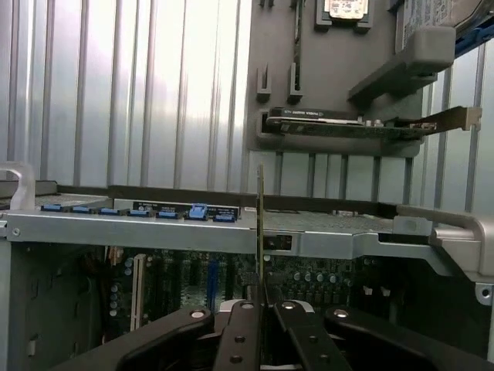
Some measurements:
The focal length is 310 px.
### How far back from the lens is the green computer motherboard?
Roughly 34.6 cm from the viewpoint.

